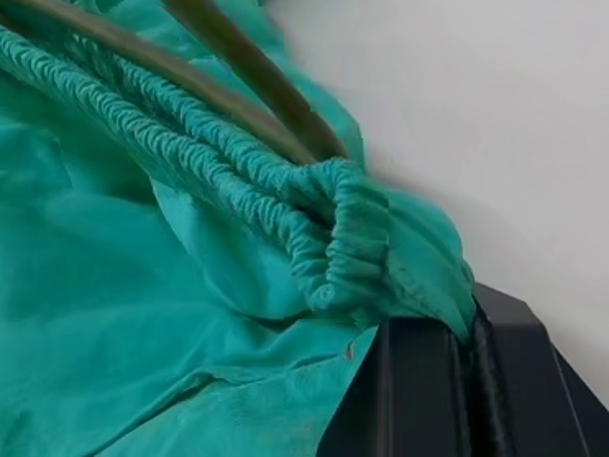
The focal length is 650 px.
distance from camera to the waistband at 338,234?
Estimated at 7.9 centimeters.
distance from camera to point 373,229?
Estimated at 7.9 centimeters.
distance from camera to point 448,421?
Estimated at 6.3 centimeters.
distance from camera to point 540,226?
Estimated at 16.5 centimeters.
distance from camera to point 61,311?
Estimated at 15.3 centimeters.
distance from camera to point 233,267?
Estimated at 12.6 centimeters.
